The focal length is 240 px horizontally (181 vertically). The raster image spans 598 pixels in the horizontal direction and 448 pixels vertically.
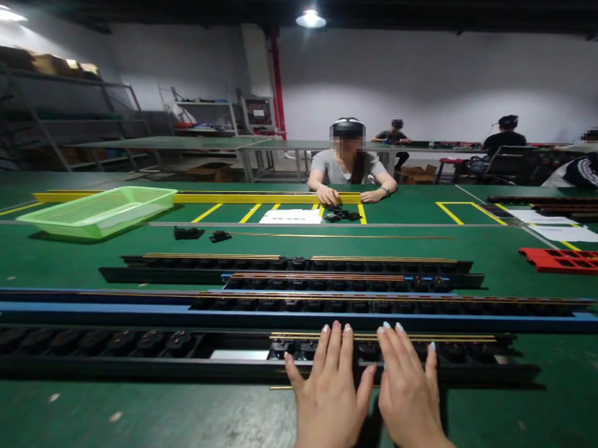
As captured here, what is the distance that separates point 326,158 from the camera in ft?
4.69

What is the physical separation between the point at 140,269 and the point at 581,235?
140.8 centimetres

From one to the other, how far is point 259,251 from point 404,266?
42.2 centimetres

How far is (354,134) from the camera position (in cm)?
121.8

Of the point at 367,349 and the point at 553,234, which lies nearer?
the point at 367,349

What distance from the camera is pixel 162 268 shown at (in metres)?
0.69

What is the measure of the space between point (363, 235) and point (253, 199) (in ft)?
1.89

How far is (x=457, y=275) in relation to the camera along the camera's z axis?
509mm

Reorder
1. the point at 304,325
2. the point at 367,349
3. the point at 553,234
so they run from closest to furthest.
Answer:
the point at 367,349 → the point at 304,325 → the point at 553,234

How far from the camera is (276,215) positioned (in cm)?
102.2

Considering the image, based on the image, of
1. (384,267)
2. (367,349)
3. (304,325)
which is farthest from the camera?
(384,267)

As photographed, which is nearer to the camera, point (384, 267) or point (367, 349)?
point (367, 349)

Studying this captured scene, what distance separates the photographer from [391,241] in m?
0.74

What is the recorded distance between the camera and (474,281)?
1.677 ft

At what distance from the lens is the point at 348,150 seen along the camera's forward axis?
50.75 inches

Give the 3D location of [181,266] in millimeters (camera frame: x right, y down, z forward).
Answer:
(-270, 129, 675)

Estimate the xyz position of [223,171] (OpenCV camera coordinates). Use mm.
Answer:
(-1198, -1157, 4197)

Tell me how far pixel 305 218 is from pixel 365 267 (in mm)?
473

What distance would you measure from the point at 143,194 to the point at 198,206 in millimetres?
263

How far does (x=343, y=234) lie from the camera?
815 mm

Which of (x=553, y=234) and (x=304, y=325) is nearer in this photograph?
(x=304, y=325)

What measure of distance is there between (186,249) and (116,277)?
0.18 meters

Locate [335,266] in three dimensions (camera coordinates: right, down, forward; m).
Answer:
(0.088, 0.131, 0.582)
